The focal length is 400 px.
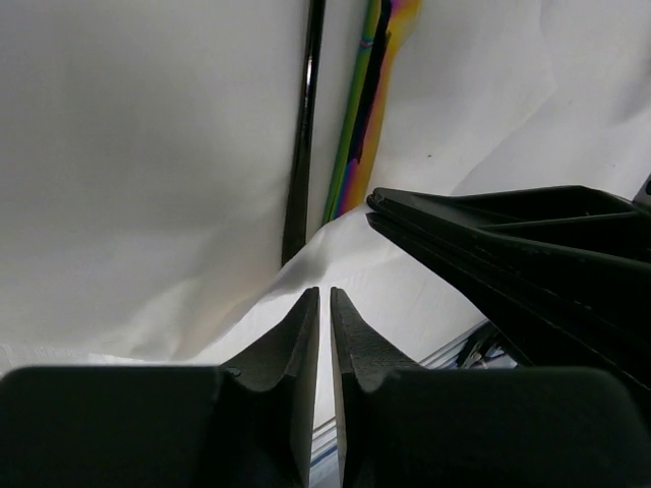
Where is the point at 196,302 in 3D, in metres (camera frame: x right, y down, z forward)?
(-0.046, 0.021, 0.154)

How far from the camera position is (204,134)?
0.376 feet

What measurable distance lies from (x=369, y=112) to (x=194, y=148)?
0.209ft

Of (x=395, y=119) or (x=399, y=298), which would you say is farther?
(x=399, y=298)

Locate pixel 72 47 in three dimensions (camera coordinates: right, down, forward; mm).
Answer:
(-51, -42, 85)

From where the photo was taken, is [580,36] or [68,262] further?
[580,36]

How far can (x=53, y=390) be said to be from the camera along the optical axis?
0.033 metres

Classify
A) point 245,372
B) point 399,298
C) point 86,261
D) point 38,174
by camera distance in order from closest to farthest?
point 245,372 < point 38,174 < point 86,261 < point 399,298

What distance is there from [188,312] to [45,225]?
0.208ft

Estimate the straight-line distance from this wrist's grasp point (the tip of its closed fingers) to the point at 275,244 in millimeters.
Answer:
26

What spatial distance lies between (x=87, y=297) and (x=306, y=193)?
0.080 meters

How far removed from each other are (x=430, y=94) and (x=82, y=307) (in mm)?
147

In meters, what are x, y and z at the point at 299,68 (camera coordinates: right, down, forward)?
(-0.005, -0.053, 0.119)

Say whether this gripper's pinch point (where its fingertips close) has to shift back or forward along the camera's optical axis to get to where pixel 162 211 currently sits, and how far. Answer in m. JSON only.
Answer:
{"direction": "back", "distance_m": 0.028}

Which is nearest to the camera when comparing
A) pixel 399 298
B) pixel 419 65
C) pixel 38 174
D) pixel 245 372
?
pixel 245 372

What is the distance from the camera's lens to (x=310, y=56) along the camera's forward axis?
118 mm

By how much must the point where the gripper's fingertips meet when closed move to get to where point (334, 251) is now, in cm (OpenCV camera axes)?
(0.9, -1.5, 3.2)

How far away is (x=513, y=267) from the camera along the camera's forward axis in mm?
113

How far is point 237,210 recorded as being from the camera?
139mm

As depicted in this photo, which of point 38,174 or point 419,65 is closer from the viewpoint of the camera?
point 38,174

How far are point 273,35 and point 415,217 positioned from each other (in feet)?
0.229

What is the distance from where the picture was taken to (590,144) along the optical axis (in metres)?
0.312

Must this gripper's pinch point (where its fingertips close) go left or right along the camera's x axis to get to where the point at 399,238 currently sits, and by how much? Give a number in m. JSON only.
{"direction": "right", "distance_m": 0.030}

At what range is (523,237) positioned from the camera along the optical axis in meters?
0.125

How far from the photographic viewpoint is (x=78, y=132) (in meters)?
0.096

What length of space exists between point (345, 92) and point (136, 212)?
77 mm

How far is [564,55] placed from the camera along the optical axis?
20.5 centimetres
